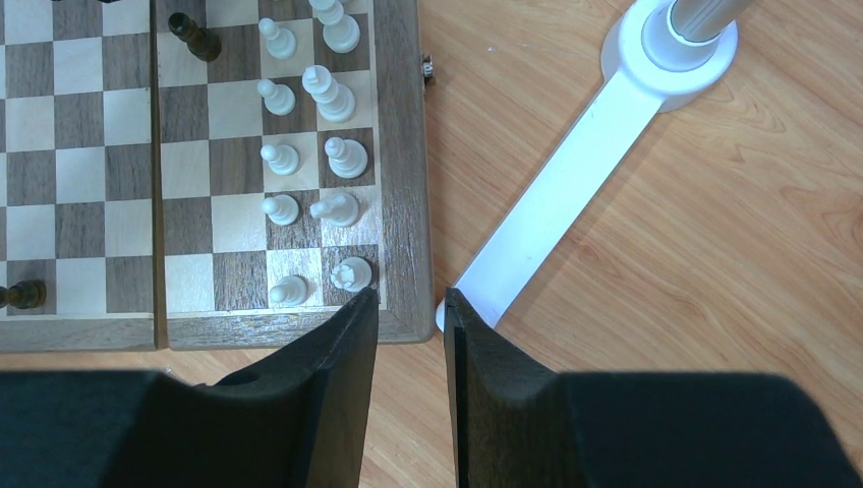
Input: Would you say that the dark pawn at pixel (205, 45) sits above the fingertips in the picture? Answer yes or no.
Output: Yes.
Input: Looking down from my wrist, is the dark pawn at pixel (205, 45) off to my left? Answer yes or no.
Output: Yes.
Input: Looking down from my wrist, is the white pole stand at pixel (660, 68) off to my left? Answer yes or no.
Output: No.
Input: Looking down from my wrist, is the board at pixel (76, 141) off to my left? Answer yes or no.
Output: Yes.
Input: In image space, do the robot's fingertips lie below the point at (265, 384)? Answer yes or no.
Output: No.
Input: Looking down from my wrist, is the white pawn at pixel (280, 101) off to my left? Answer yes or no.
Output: Yes.
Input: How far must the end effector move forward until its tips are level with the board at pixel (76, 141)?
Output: 11.7 cm.
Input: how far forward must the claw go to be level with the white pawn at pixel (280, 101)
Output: 11.8 cm.
